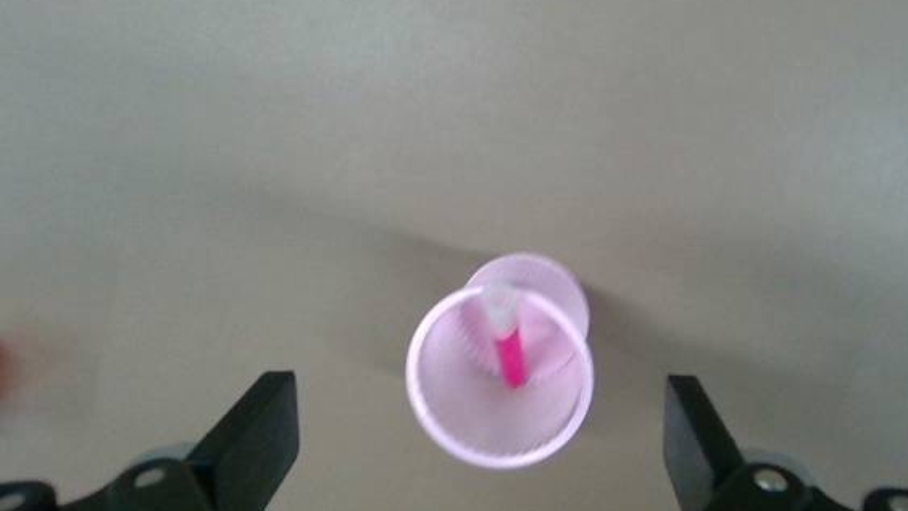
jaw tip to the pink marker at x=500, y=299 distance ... 0.13 metres
